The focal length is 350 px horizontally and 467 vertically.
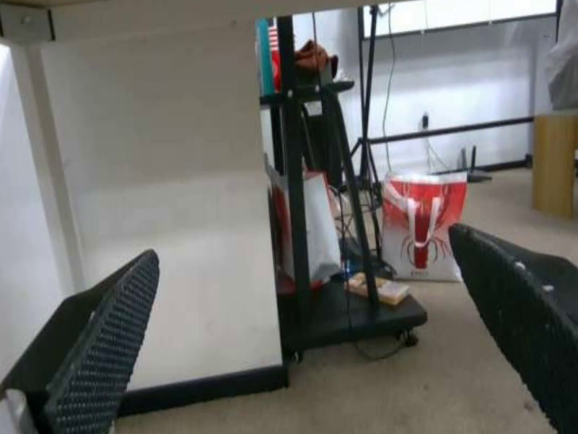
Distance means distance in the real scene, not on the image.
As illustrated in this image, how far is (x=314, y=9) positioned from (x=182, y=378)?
71.2 cm

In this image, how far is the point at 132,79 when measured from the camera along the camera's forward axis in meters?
0.750

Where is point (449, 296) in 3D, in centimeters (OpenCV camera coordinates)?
(56.0, 20.9, 124.7)

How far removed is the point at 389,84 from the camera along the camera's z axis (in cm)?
292.8

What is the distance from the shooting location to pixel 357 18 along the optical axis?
105.06 inches

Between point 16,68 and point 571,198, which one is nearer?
point 16,68

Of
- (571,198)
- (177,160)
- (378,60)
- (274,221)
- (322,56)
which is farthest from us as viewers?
(378,60)

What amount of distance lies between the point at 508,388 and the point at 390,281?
38.4 cm

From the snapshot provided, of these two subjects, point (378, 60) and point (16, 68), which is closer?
point (16, 68)

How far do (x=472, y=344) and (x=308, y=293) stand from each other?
18.33 inches

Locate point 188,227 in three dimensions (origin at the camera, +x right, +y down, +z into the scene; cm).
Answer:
(-23.3, 1.9, 81.6)

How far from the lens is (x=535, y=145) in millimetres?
1989

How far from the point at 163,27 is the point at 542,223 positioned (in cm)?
194.5

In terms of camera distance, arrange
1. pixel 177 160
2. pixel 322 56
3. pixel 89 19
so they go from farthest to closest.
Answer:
pixel 322 56
pixel 177 160
pixel 89 19

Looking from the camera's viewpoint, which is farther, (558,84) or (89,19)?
(558,84)

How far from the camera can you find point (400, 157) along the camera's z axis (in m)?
3.013

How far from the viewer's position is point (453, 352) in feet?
3.185

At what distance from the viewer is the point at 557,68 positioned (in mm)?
1866

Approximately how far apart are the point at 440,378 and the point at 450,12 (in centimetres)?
230.6

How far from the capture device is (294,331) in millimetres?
985

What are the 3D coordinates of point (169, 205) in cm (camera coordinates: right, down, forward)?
(-27.5, -1.9, 80.2)

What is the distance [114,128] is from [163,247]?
22.8cm

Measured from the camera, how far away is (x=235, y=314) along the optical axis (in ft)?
2.839
